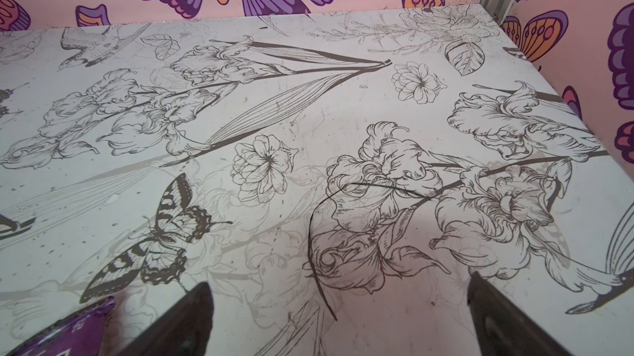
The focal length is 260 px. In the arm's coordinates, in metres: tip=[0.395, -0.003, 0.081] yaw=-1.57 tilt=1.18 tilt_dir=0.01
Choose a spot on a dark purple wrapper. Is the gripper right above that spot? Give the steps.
Dark purple wrapper: pixel (50, 350)
Spot straight below the gripper: (339, 330)
Offset right in the image ≈ -0.142 m
Offset up in the image ≈ -0.010 m
Image right, in the arm's axes = (cos(yaw), sin(yaw)) = (cos(-1.57), sin(-1.57)) = (0.001, -1.000)
Image up, in the arm's axes = (-sin(yaw), cos(yaw)) = (1.000, 0.001)
Move = offset right × image right + offset up × image up = -0.142 × (0.001, -1.000) + (-0.010) × (1.000, 0.001) = (-0.010, 0.142) m
Goal = tip + move = (0.395, -0.003) + (-0.010, 0.142) = (0.385, 0.139) m
Distance to move = √((-0.010)² + 0.142²) = 0.142 m
Lined up (within 0.02 m)? 0.142 ≥ 0.02, so no
